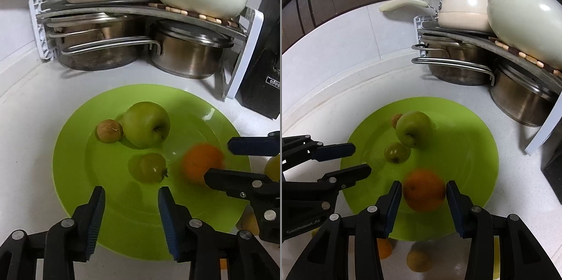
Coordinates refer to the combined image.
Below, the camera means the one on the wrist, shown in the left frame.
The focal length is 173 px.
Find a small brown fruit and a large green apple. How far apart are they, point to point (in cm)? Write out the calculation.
Small brown fruit: pixel (109, 131), depth: about 17.8 cm
Large green apple: pixel (146, 124), depth: about 16.1 cm
Difference in the image plane: about 3.8 cm
Depth difference = 17.8 - 16.1 = 1.7 cm
Total distance = sqrt(difference in the image plane^2 + depth difference^2) = sqrt(3.8^2 + 1.7^2) = 4.2 cm
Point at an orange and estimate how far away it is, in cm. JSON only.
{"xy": [201, 162], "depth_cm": 15.0}
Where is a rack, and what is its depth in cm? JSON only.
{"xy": [133, 11], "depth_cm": 19.1}
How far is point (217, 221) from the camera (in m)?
0.134
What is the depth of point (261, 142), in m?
0.122
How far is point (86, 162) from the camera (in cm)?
17.5
